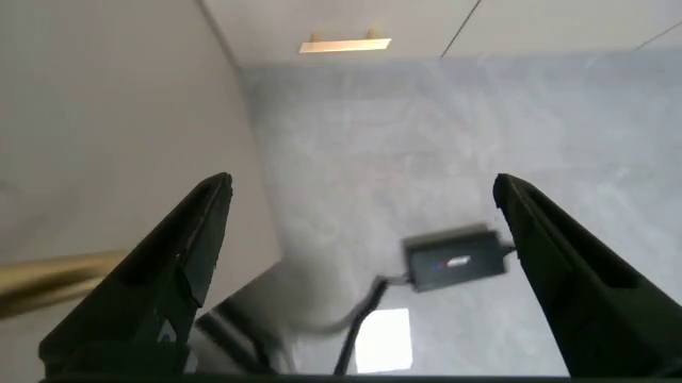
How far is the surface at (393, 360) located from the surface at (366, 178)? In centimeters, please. 39
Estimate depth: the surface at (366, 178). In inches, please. 30
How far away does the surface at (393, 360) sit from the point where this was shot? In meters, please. 0.73
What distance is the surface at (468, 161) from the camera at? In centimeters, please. 78
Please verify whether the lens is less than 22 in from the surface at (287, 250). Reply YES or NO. NO
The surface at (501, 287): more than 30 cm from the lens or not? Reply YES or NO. YES
